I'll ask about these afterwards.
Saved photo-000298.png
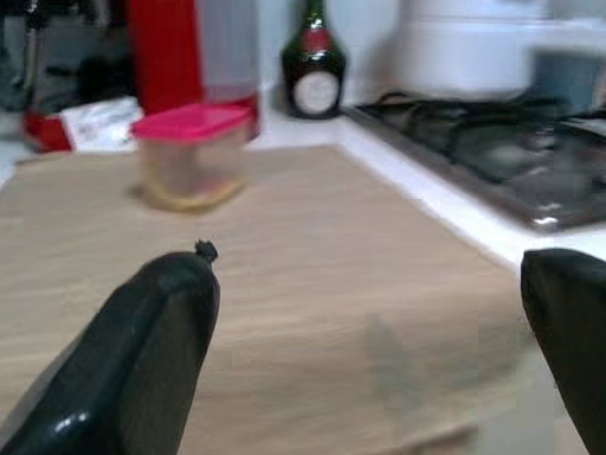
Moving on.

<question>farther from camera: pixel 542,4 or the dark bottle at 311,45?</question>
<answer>The dark bottle at 311,45.</answer>
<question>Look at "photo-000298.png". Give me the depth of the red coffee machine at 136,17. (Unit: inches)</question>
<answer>Approximately 19.3 in.</answer>
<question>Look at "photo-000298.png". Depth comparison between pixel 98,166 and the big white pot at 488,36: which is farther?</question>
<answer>The big white pot at 488,36.</answer>
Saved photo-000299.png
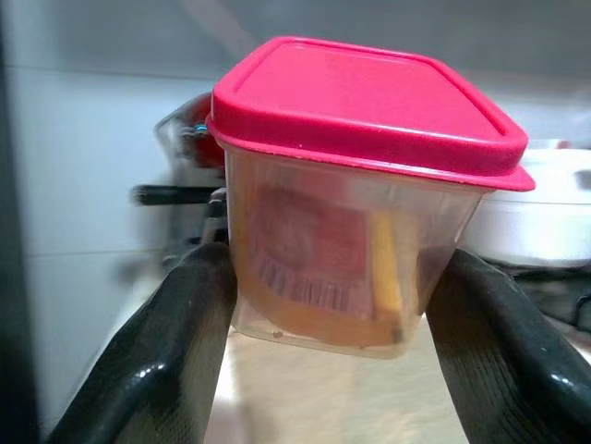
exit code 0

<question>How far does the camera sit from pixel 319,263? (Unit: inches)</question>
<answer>Approximately 3.5 in.</answer>
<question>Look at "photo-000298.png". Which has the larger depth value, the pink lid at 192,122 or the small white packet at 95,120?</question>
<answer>The small white packet.</answer>
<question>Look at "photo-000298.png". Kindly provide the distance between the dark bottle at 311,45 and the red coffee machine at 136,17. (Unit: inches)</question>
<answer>Approximately 9.6 in.</answer>
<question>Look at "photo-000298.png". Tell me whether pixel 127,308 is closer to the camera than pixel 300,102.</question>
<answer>Yep.</answer>
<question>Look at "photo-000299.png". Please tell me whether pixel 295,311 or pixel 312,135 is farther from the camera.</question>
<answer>Pixel 295,311.</answer>
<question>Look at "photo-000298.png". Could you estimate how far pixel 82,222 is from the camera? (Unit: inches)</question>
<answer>Approximately 14.5 in.</answer>
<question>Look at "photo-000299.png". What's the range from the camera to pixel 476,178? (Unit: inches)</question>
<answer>Approximately 2.6 in.</answer>
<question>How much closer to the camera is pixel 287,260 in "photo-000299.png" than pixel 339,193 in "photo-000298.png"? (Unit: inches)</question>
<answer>13.1 in.</answer>
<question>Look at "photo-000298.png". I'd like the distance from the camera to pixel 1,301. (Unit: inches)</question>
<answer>Approximately 10.8 in.</answer>
